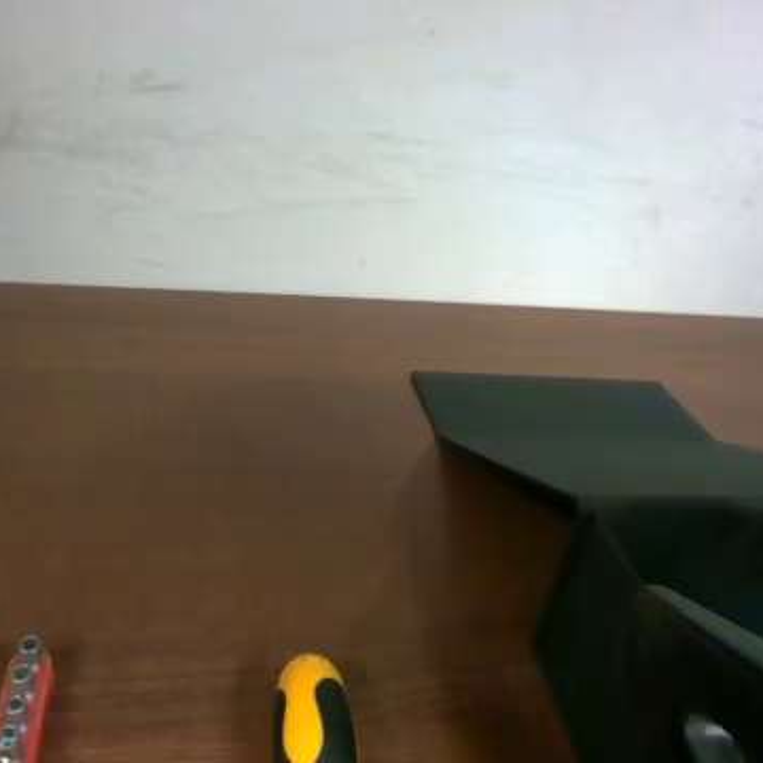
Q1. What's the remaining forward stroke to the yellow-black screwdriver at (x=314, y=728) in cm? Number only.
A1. 8.8

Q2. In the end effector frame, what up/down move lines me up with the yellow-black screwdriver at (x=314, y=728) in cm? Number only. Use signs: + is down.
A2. 13.7

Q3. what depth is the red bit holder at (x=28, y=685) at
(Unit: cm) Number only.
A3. 25.4

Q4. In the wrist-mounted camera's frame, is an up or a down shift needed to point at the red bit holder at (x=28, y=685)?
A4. down

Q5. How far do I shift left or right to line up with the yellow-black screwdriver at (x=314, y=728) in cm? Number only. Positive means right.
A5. 0.5

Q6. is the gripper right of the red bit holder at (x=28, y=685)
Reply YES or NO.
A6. YES.

